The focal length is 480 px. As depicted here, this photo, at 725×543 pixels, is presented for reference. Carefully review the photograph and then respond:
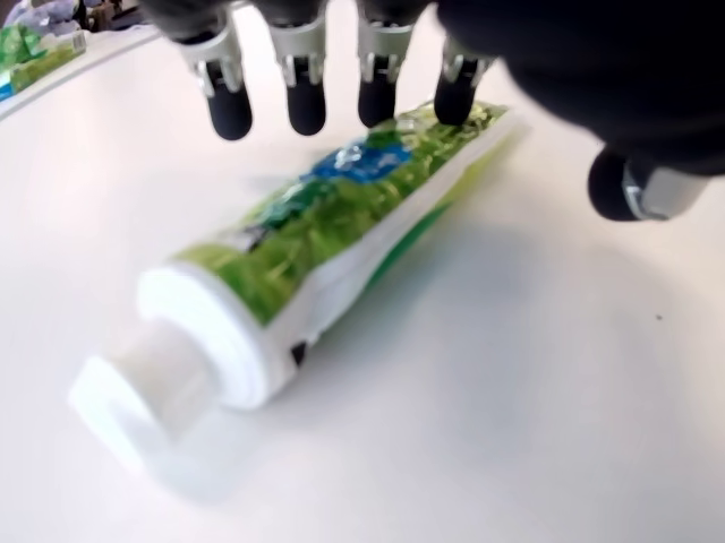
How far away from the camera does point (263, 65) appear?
0.841 ft

